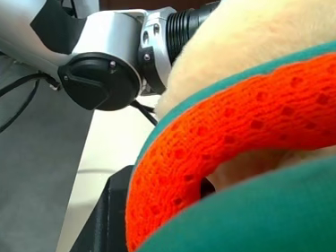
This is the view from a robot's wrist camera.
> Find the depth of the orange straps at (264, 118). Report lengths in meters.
Around 0.066 meters.
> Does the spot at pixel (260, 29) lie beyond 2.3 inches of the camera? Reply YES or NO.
YES.
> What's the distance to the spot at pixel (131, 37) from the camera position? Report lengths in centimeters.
Around 28.3 centimeters.
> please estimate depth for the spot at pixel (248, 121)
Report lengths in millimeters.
Around 66 millimeters.
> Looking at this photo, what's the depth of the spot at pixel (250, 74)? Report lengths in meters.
Around 0.066 meters.
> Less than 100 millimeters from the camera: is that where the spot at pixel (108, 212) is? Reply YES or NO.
YES.
